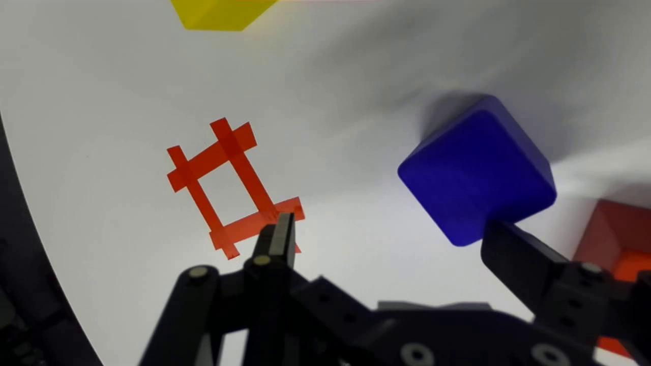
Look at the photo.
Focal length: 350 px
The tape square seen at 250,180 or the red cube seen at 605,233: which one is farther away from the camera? tape square
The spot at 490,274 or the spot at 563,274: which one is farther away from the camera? spot at 490,274
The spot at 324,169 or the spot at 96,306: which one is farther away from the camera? spot at 96,306
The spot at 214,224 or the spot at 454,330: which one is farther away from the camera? spot at 214,224
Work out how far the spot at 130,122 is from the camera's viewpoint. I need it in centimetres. 32.6
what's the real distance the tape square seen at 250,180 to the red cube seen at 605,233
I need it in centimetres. 22.4
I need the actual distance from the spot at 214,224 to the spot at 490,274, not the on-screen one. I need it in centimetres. 22.9
